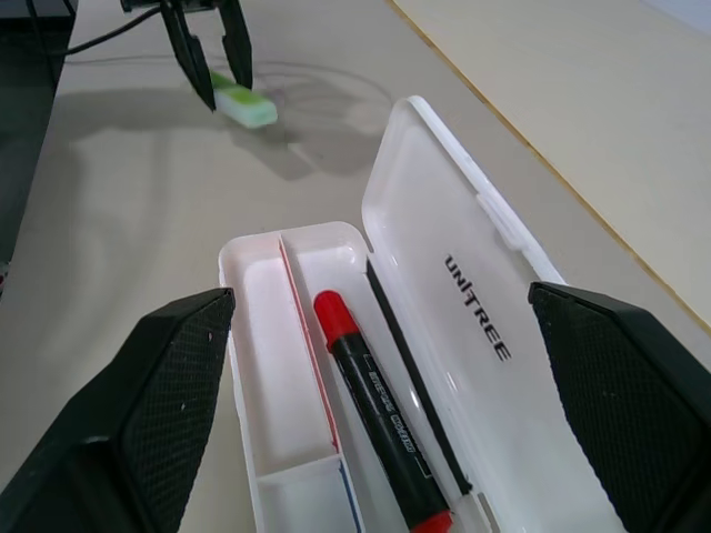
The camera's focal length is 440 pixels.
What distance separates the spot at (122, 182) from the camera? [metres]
The camera is 0.311 m from the spot at (122, 182).

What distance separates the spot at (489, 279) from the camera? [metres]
The camera is 0.176 m from the spot at (489, 279).

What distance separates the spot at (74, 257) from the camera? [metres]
The camera is 0.269 m from the spot at (74, 257).

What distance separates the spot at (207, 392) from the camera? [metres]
The camera is 0.084 m from the spot at (207, 392).

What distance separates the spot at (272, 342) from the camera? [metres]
The camera is 0.236 m from the spot at (272, 342).

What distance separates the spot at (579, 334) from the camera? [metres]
The camera is 0.082 m from the spot at (579, 334).

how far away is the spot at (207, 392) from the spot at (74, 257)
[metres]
About 0.235 m apart.

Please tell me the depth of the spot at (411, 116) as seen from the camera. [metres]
I'd say 0.211 m.

